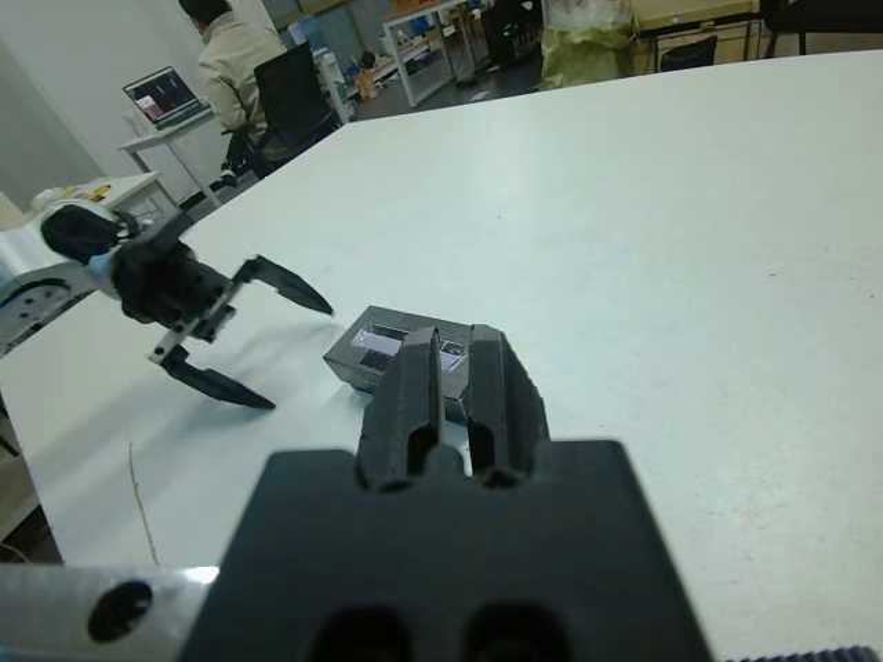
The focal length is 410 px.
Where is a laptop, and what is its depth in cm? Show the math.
Position in the image: (160, 95)
Edges: (144, 115), (182, 83)
Apparent span = √((182 − 144)² + (115 − 83)²) = 50 px
Real span ≈ 30.2 cm
Distance from the camera = focal length × real span / apparent span = 410 × 30.2 / 50 = 247.6 cm
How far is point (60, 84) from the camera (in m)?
2.69
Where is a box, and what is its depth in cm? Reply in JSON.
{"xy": [360, 357], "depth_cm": 27.8}
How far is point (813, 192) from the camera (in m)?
0.29
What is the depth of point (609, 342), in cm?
25.5
